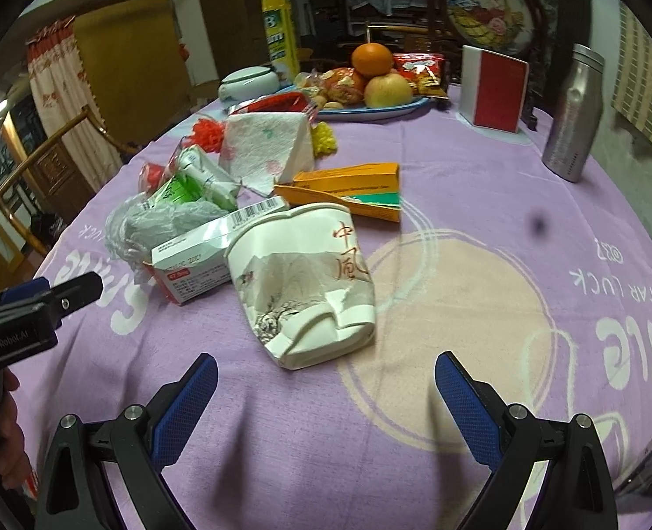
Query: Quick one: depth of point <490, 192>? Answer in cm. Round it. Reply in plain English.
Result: 24 cm, roughly.
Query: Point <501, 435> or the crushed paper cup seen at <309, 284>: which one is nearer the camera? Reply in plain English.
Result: Point <501, 435> is nearer the lens.
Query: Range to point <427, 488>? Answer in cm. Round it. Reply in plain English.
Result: It's 9 cm away.
